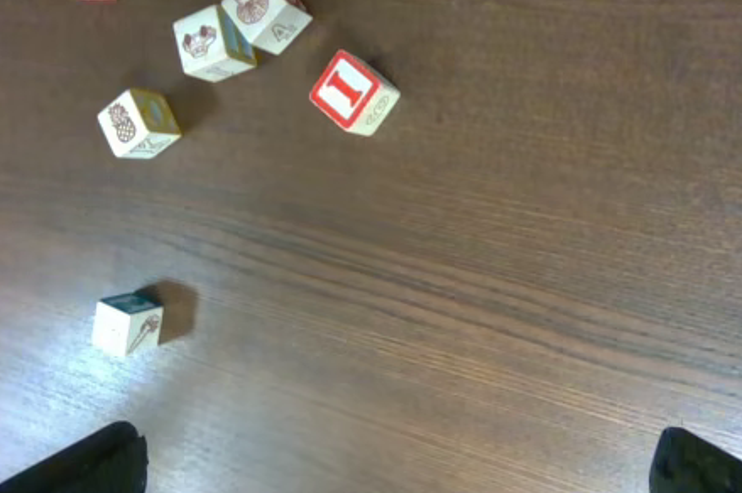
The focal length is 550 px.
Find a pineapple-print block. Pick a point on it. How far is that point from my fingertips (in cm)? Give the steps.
Where the fingertips would meet: at (394, 454), depth ≈ 9.5 cm
Pineapple-print block: at (139, 127), depth ≈ 32.7 cm
Forward = object depth - fingertip depth = 32.7 - 9.5 = 23.2 cm
Right of the fingertips ≈ -15.3 cm
Down from the fingertips ≈ -11.0 cm
Total distance = sqrt(forward^2 + right^2 + down^2) = sqrt(23.2^2 + (-15.3)^2 + (-11.0)^2) = 29.9 cm
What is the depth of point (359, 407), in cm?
33.0
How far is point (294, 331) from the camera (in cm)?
34.0
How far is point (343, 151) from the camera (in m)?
0.316
